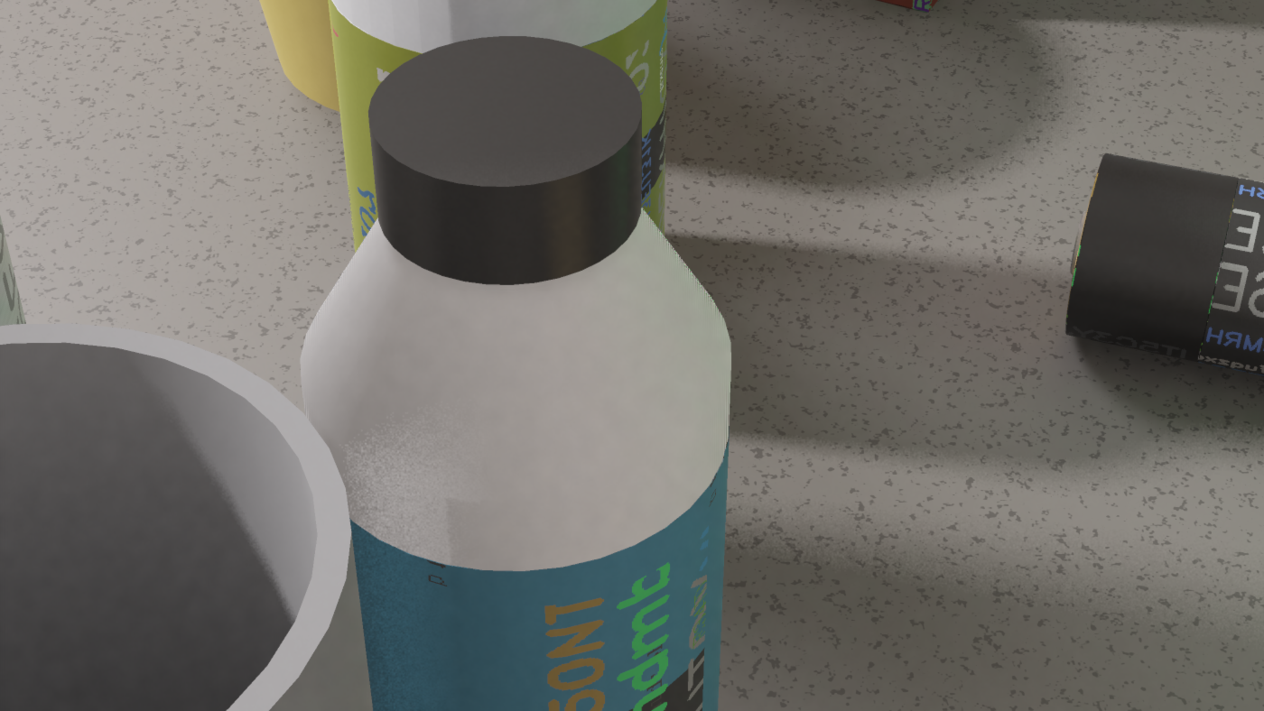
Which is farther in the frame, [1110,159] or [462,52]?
[1110,159]

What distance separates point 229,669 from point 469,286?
5.1 centimetres

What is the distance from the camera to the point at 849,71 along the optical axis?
44.5 cm

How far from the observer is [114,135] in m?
0.426

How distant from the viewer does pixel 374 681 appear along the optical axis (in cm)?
26.1

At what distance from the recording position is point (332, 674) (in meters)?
0.179

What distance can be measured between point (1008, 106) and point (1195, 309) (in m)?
0.095

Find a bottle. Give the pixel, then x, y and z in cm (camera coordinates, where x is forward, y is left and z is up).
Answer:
[525,399], at (22.9, 1.2, -0.5)

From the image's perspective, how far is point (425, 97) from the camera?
0.229 m

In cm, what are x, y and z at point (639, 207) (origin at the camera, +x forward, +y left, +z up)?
(23.4, -0.1, 1.7)

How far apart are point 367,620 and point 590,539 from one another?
34 millimetres

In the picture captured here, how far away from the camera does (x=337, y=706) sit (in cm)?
18.2

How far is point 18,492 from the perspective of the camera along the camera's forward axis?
217 mm

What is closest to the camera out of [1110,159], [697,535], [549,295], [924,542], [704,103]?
[549,295]

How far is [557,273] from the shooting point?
0.225 meters

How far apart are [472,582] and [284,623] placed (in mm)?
28

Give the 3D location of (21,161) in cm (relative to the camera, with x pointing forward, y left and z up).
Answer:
(41.9, 12.3, 3.9)

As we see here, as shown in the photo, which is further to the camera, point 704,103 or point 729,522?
point 704,103
